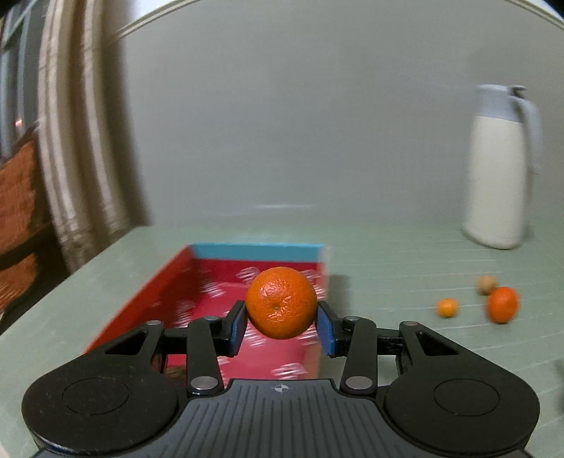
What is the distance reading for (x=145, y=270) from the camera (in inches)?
15.42

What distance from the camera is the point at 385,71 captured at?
38.6 cm

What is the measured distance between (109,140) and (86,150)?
0.068m

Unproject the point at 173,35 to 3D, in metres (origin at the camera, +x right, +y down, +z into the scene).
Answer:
(-0.252, -0.485, 0.433)

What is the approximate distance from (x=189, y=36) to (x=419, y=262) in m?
0.642

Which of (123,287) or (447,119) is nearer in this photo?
(123,287)

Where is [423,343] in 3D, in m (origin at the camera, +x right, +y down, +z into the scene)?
(0.054, 0.038, 0.084)

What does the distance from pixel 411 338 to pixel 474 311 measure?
23.4cm

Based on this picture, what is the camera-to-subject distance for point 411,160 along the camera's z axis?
0.445 m

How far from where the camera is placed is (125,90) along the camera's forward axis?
51.4cm

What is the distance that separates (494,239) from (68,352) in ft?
2.081

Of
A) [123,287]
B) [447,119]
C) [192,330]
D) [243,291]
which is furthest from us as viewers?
[447,119]

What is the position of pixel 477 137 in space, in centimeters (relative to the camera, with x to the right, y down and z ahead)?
(31.9, -17.3, 31.4)

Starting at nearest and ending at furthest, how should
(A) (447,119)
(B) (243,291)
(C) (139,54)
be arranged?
(B) (243,291) < (A) (447,119) < (C) (139,54)

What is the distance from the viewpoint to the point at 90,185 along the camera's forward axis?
1.777 ft

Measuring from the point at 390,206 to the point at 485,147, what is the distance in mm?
230

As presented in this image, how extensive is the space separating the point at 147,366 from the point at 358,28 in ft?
1.847

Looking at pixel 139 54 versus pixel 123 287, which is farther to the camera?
pixel 139 54

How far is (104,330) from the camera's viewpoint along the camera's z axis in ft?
0.583

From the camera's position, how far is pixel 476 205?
0.349 m

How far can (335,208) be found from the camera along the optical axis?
52.3 cm

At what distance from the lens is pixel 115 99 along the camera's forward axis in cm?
52.9

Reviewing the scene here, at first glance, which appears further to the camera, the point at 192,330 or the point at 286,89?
the point at 286,89
